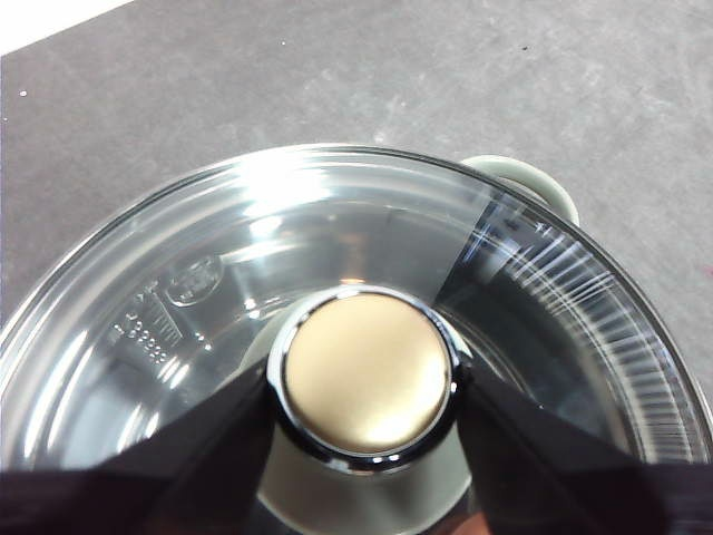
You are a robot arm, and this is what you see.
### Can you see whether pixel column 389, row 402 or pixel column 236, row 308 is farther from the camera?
I'd go with pixel column 236, row 308.

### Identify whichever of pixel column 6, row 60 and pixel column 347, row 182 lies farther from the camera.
Pixel column 6, row 60 is more distant.

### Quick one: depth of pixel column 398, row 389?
10.7 cm from the camera.

